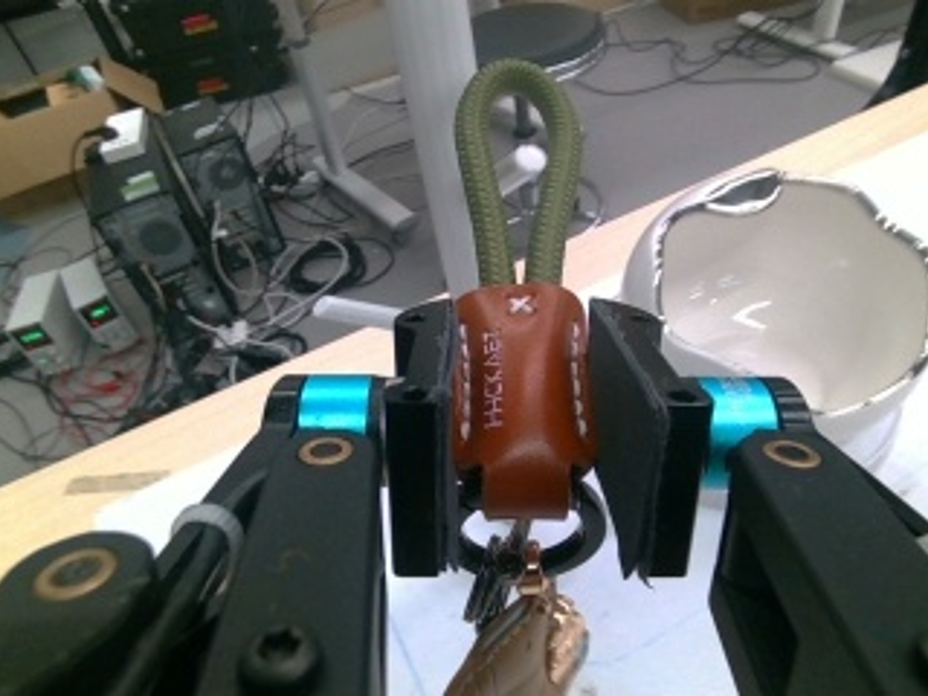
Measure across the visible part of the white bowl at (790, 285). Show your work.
Physical size: about 12.5 cm
Opposite edges: (653, 226), (927, 359)
Size in the image = sqrt((927 - 653)^2 + (359 - 226)^2) = 305 px
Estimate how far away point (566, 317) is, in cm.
11.2
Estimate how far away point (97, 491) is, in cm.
38.5
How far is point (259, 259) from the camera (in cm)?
159.0
